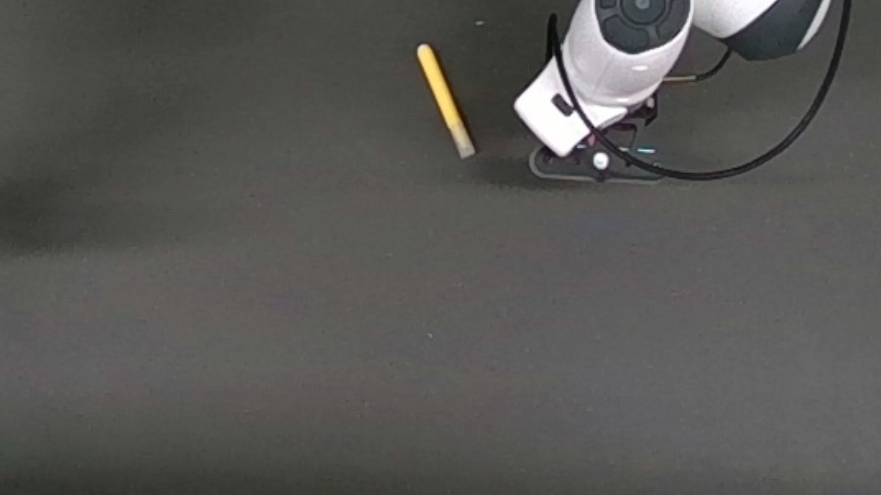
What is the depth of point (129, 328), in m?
1.057
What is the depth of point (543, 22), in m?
1.154
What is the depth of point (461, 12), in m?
1.160
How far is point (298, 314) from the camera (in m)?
1.056
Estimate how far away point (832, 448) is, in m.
0.987
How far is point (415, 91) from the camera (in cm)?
113.0
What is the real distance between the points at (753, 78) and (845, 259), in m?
0.204
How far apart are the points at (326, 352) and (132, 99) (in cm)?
34.1
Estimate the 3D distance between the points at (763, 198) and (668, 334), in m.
0.171
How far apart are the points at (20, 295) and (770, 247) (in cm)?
74.5
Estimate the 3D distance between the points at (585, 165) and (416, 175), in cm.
22.0
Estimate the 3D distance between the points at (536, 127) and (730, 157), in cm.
28.5
